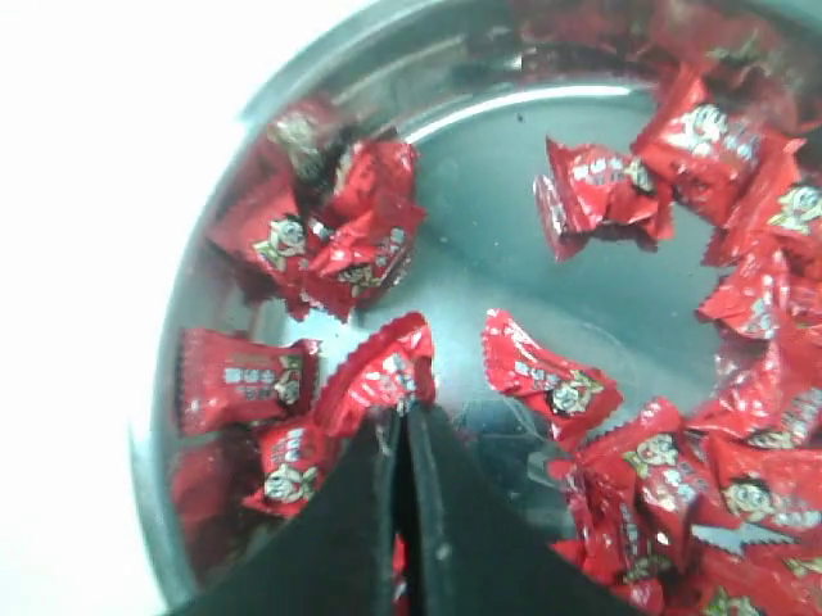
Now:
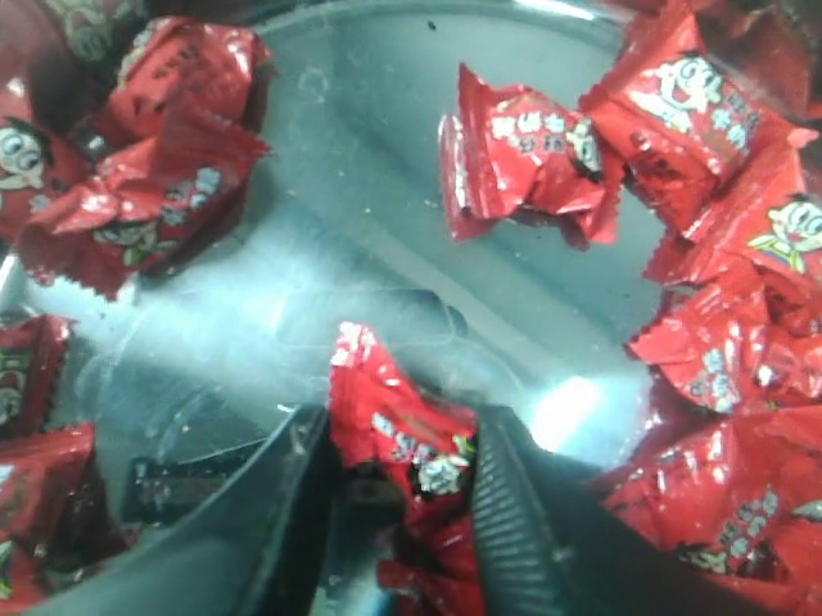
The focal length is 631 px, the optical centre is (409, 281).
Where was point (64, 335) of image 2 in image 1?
[315, 351]
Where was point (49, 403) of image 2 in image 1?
[311, 393]
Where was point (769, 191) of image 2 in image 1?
[776, 185]
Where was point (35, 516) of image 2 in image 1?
[320, 455]
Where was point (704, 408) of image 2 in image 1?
[758, 341]
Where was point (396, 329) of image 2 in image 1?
[526, 317]
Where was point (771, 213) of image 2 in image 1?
[780, 199]
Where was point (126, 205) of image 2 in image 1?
[356, 254]
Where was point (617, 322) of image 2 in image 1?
[687, 295]
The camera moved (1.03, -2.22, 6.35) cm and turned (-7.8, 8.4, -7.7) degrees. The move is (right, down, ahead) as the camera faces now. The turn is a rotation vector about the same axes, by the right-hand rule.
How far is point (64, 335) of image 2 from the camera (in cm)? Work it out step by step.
Same point in image 1: (315, 351)
Lens distortion: small
Corrected for the turn = (315, 351) rotated by (7.8, -8.4, 7.7) degrees = (215, 246)
Disparity in x = 215 - 64 = 151 px
Pixels from centre = 215 - 409 = -194 px
Depth = (focal length * move right - pixels from centre * move ahead) / disparity = (631 * 1.03 - (-194) * 6.35) / 151 = (649.93 - (-1231.9)) / 151 = 1881.83 / 151 = 12.5 cm
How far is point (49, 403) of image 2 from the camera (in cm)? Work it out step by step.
Same point in image 1: (311, 393)
Lens distortion: small
Corrected for the turn = (311, 393) rotated by (7.8, -8.4, 7.7) degrees = (207, 288)
Disparity in x = 207 - 49 = 158 px
Pixels from centre = 207 - 409 = -202 px
Depth = (focal length * move right - pixels from centre * move ahead) / disparity = (631 * 1.03 - (-202) * 6.35) / 158 = (649.93 - (-1282.7)) / 158 = 1932.63 / 158 = 12.2 cm
